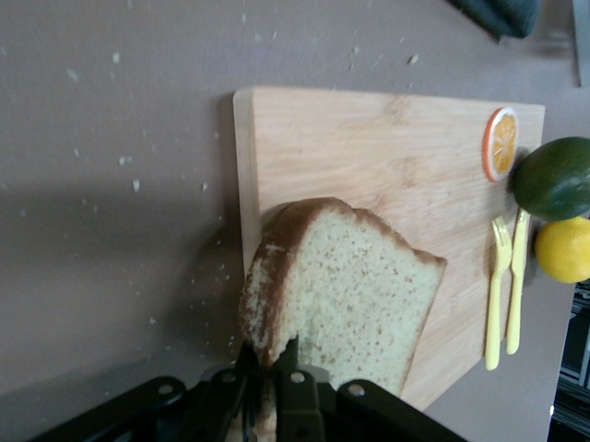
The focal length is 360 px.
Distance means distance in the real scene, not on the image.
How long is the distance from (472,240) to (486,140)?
0.261 ft

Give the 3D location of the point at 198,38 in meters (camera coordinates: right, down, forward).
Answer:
(-0.039, -0.074, 0.142)

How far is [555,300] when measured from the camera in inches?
20.88

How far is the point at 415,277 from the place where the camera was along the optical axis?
0.634ft

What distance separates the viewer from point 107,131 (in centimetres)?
12.7

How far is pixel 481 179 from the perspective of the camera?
0.280 metres

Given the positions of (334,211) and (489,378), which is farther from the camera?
(489,378)

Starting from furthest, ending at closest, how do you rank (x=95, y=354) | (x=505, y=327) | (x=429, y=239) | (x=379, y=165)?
(x=505, y=327), (x=429, y=239), (x=379, y=165), (x=95, y=354)

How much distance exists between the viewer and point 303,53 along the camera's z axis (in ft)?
0.573

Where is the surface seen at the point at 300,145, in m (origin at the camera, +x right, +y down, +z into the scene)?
(0.001, -0.036, 0.163)

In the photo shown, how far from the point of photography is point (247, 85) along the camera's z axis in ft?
0.520

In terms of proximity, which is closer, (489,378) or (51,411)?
(51,411)

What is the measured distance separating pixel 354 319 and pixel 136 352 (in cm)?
9.5

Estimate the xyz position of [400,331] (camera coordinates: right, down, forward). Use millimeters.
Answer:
(56, 59, 193)

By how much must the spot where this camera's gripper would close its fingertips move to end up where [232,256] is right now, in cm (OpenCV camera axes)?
(-1.9, -4.4, 0.5)

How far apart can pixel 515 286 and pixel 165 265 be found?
352 millimetres

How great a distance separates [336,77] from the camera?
0.624ft

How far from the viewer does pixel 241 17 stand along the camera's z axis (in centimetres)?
15.2

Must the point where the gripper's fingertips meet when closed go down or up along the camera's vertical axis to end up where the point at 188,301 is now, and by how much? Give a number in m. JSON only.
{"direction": "up", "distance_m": 0.025}

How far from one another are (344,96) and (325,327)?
110 millimetres

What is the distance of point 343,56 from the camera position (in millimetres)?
191

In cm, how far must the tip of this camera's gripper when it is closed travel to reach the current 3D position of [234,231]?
5.9

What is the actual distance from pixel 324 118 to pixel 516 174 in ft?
0.740

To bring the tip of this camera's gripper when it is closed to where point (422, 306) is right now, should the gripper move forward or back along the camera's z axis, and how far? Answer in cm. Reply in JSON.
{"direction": "forward", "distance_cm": 4.1}

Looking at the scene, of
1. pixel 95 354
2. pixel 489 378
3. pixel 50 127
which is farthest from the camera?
pixel 489 378

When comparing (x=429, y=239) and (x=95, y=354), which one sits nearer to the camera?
(x=95, y=354)

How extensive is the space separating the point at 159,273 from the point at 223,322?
1.64 inches
